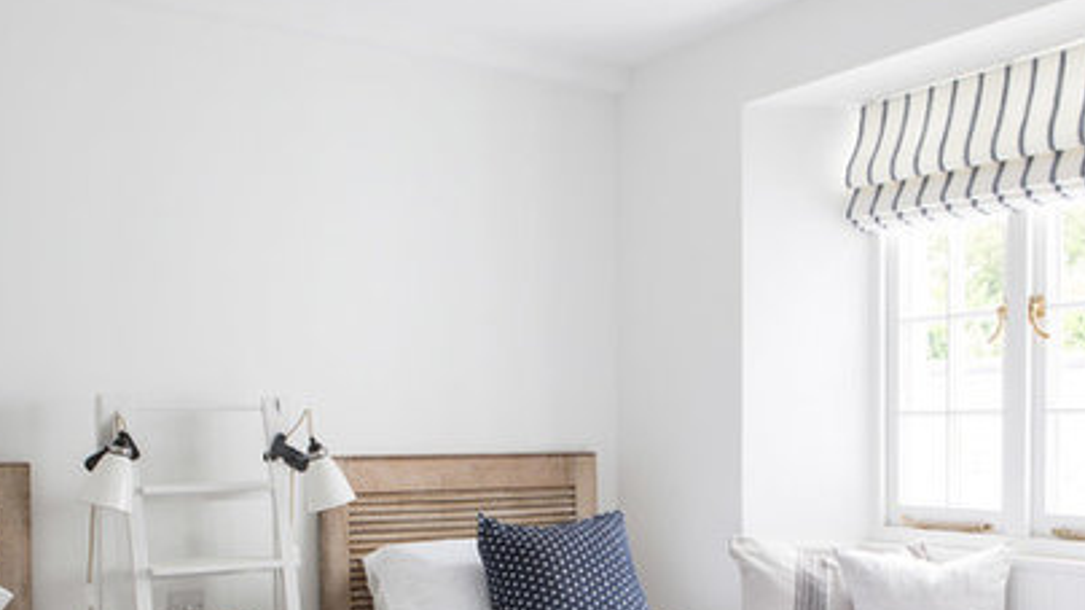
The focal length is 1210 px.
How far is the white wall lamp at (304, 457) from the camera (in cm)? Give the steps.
Opposite edges: (268, 401), (330, 511)
True size ≈ 33.1 cm
Size in pixels = √((330 − 268)² + (511 − 401)²) = 126 px
Distance = focal length × true size ÷ size in pixels = 1210 × 33.1 ÷ 126 = 317.9 cm
